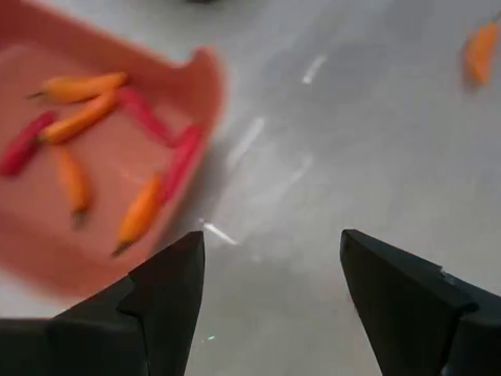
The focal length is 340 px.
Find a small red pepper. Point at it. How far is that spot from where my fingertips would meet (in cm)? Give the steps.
Where the fingertips would meet: pixel (271, 250), depth: about 11.0 cm
Small red pepper: pixel (22, 146), depth: about 22.8 cm
Forward = object depth - fingertip depth = 22.8 - 11.0 = 11.8 cm
Right of the fingertips: about -15.8 cm
Down from the fingertips: about -5.0 cm
Total distance = sqrt(forward^2 + right^2 + down^2) = sqrt(11.8^2 + (-15.8)^2 + (-5.0)^2) = 20.3 cm
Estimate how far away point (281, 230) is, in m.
0.24
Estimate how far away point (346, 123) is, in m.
0.25
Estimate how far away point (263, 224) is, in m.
0.24
